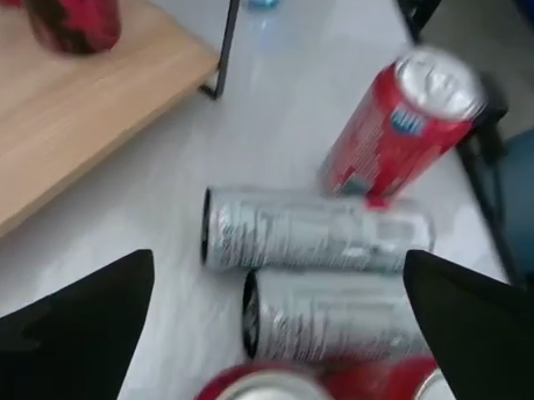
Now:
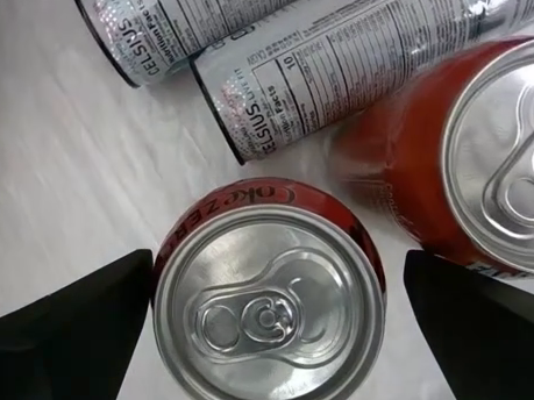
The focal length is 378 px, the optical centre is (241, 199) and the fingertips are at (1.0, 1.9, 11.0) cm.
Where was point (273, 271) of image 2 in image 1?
out of view
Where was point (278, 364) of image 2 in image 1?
out of view
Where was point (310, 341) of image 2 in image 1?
out of view
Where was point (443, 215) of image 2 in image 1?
out of view
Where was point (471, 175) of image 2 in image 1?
out of view
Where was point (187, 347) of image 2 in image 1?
out of view
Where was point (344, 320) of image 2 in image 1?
out of view
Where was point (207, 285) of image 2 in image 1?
out of view
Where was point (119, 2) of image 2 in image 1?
[232, 217]
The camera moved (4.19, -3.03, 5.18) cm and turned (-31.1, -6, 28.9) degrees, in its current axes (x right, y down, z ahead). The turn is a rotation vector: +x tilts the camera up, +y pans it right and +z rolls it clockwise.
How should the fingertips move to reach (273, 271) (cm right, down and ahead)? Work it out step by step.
Same point in image 1: out of view, so can't triangulate
Depth by eye ≈ 9.0 cm
Right of the camera = (x - centre x) × depth / focal length = (273 - 241) × 9.0 / 378 = 0.8 cm
Down from the camera = (y - centre y) × depth / focal length = (271 - 199) × 9.0 / 378 = 1.7 cm
From the fingertips = (right, down, depth) - fingertips = (0.8, 1.7, 9.0) - (1.0, 1.9, 11.0) = (-0.2, -0.2, -2.0) cm
Would closing now pinch that exact spot? yes
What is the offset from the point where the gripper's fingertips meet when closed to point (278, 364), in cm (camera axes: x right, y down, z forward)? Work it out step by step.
Same point in image 1: out of view, so can't triangulate
Depth by eye ≈ 9.1 cm
Right of the camera = (x - centre x) × depth / focal length = (278 - 241) × 9.1 / 378 = 0.9 cm
Down from the camera = (y - centre y) × depth / focal length = (364 - 199) × 9.1 / 378 = 4.0 cm
From the fingertips = (right, down, depth) - fingertips = (0.9, 4.0, 9.1) - (1.0, 1.9, 11.0) = (-0.1, 2.1, -1.9) cm
Would closing now pinch that exact spot? maybe
